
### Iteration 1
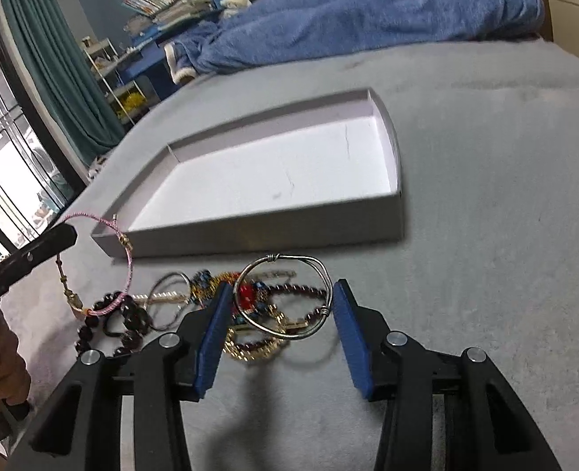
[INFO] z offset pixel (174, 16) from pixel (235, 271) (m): 0.716
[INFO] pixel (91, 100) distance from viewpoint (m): 1.493
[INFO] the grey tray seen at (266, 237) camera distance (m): 0.179

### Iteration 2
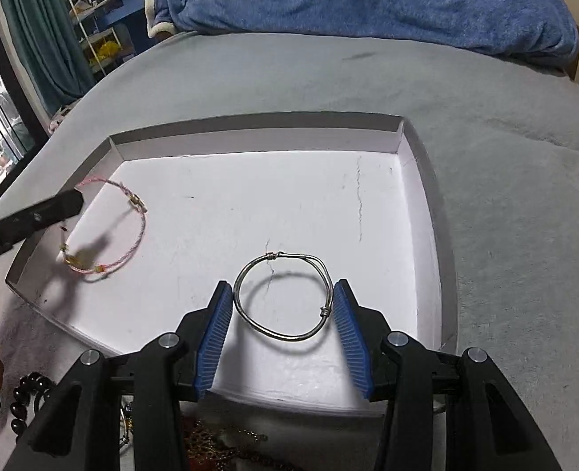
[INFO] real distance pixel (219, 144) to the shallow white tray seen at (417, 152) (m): 0.162
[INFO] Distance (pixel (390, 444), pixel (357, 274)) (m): 0.108

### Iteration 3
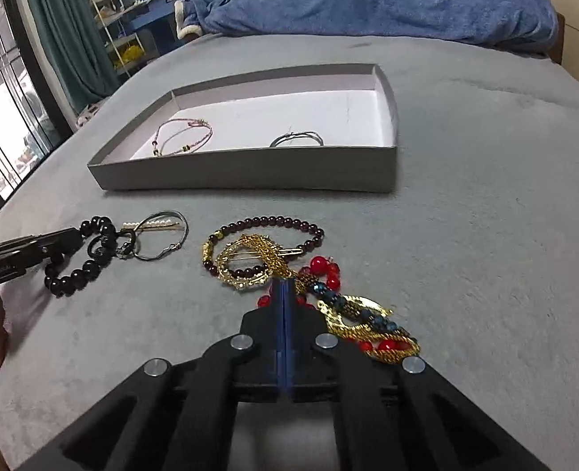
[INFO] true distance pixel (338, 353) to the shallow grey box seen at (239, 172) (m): 0.150
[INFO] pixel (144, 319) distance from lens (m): 0.144
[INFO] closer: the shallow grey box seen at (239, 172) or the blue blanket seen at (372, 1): shallow grey box

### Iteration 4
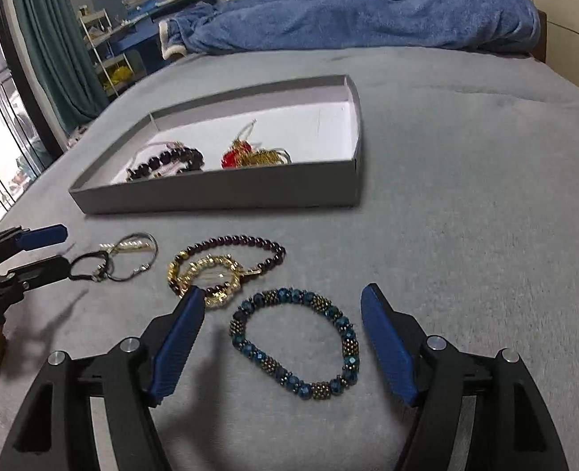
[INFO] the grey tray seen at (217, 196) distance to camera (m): 0.190
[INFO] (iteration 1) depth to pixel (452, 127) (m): 0.225
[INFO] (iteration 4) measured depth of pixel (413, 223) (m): 0.158
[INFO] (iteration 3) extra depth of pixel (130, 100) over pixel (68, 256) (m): 0.295
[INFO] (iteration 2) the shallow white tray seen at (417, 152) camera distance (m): 0.160
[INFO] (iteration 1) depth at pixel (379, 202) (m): 0.142
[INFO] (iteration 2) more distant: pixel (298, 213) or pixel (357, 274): pixel (298, 213)
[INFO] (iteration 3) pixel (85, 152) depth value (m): 0.362
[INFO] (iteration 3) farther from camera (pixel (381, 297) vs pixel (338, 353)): pixel (381, 297)
